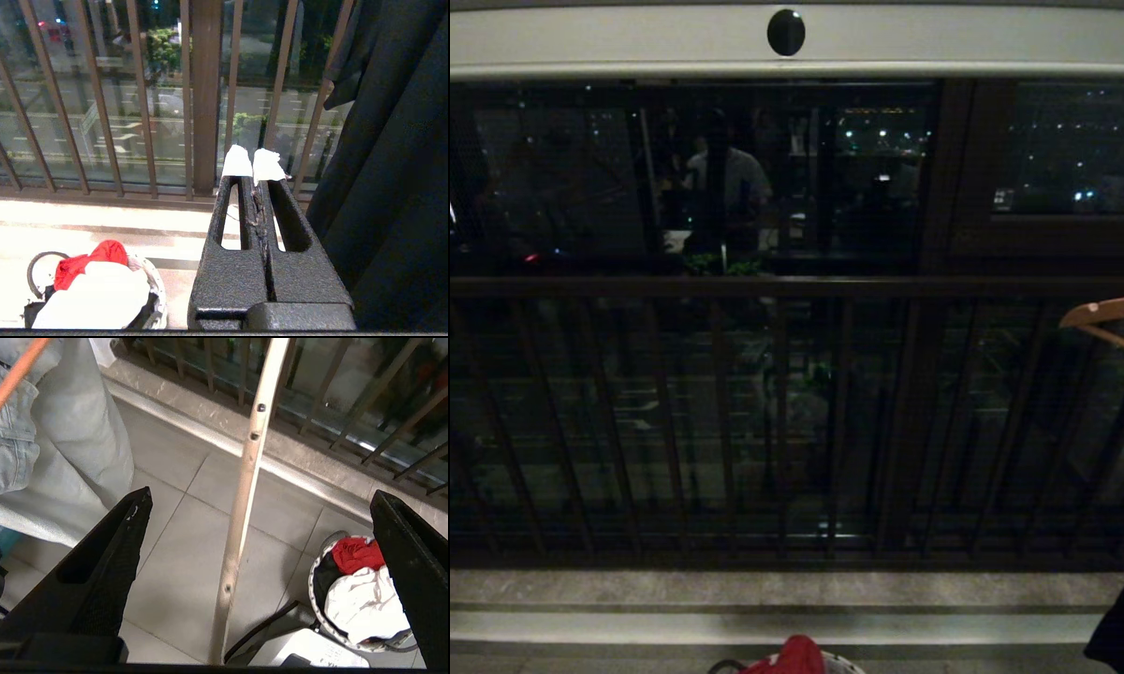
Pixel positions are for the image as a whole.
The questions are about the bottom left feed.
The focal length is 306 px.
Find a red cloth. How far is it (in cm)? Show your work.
Position in the image: (356, 554)
Endpoints: (353, 535), (359, 569)
Span in pixels = √((359 − 353)² + (569 − 535)²) = 35 px
Real span ≈ 11.2 cm
Depth = focal length × real span / span in pixels = 306 × 11.2 / 35 = 97.9 cm
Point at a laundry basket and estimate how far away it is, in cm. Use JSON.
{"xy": [315, 592], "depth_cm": 99.7}
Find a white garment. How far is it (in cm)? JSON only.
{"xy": [365, 611], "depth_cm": 90.2}
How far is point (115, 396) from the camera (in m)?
1.414
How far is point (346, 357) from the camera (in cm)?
75.2
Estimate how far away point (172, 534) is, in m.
1.372
